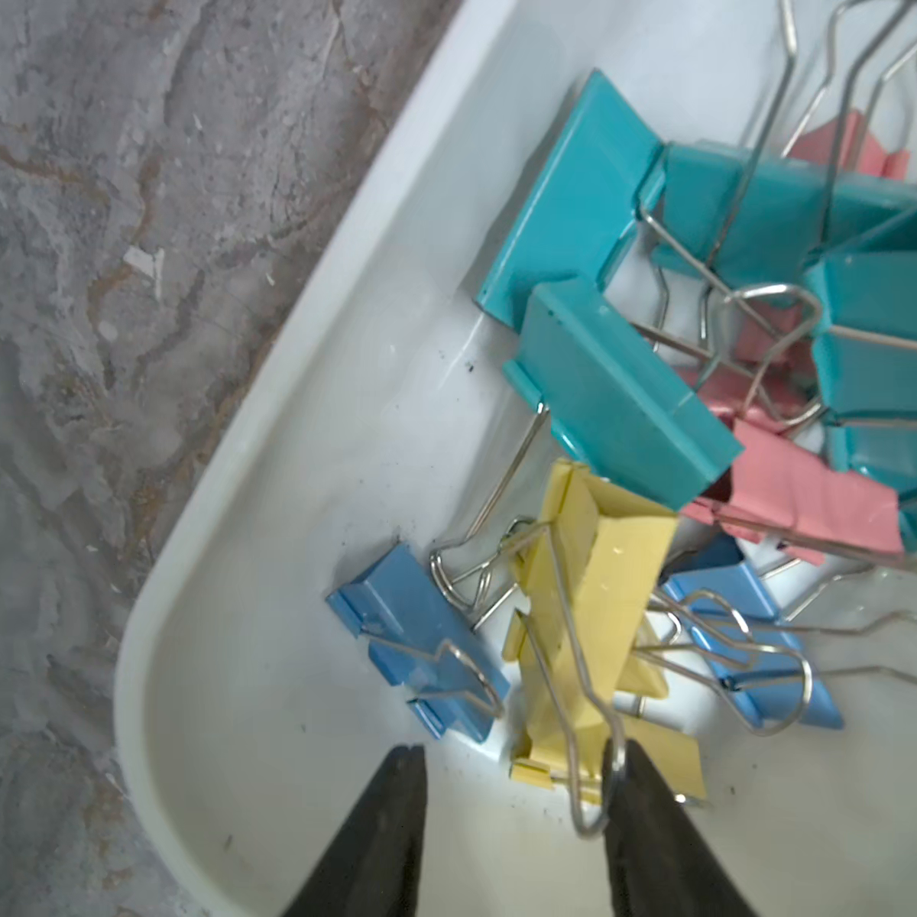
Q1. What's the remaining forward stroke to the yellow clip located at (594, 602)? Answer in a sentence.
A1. Along the tool axis, the yellow clip located at (594, 602) sits beyond the tool tip by 0.8 in.

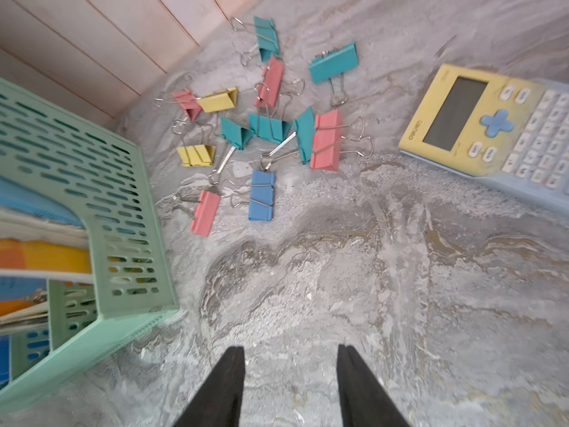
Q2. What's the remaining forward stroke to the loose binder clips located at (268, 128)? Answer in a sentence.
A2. Along the tool axis, the loose binder clips located at (268, 128) sits beyond the tool tip by 9.4 in.

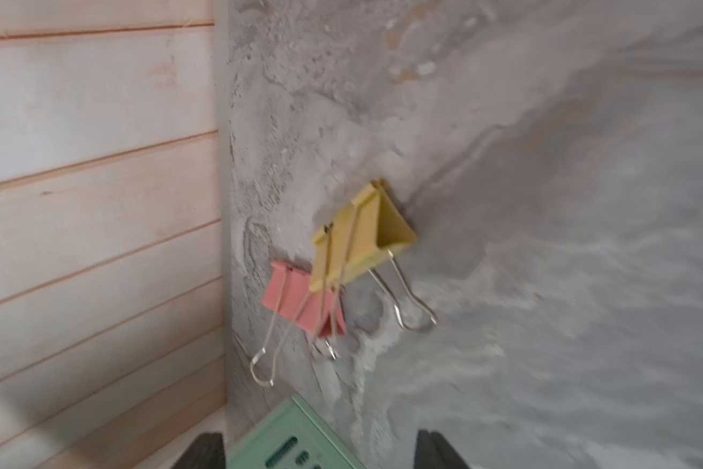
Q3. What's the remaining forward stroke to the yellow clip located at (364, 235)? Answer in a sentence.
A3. Along the tool axis, the yellow clip located at (364, 235) sits beyond the tool tip by 2.3 in.

